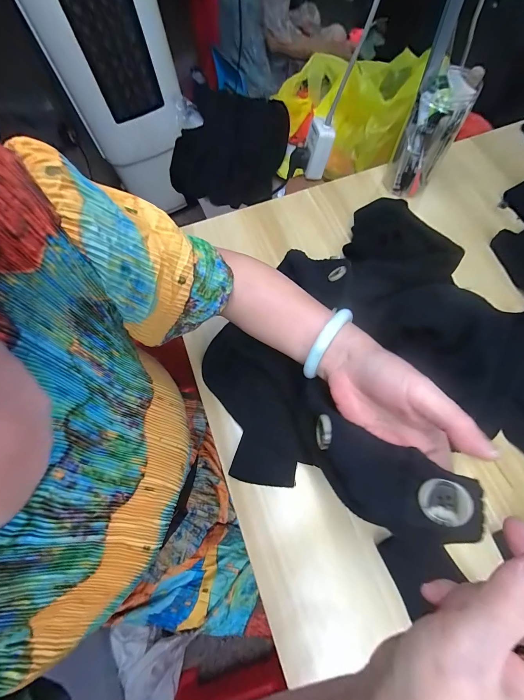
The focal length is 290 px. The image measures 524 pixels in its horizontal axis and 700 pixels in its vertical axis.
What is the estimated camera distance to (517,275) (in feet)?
1.482

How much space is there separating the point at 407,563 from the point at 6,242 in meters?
0.470

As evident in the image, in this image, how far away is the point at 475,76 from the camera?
42.9cm

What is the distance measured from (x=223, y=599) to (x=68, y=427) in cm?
38.0

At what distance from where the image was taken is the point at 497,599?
126mm

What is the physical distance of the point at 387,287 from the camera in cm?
39.3

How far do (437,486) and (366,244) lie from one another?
38.1 centimetres

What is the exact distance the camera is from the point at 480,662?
115 mm

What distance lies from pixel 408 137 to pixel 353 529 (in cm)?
59.0

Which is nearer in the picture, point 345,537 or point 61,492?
point 61,492

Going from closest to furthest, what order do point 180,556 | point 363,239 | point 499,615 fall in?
1. point 499,615
2. point 180,556
3. point 363,239

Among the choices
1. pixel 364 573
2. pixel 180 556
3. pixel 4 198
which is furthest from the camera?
pixel 180 556

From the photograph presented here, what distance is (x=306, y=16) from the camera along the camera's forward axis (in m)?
1.280

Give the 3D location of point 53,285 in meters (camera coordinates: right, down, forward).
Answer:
(-0.128, -0.038, 0.180)

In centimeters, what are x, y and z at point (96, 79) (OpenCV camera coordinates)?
(-49.9, -80.4, 92.0)

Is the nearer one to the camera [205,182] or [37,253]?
[37,253]

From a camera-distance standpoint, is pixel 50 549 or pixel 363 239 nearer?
pixel 50 549

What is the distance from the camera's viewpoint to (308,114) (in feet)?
2.404

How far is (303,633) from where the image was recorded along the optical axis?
1.016ft

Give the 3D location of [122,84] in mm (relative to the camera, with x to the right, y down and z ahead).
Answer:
(-440, -829, 966)

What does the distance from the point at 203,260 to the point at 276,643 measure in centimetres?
41.6

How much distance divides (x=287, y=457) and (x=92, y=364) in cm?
26.6

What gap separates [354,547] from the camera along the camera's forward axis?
13.84 inches
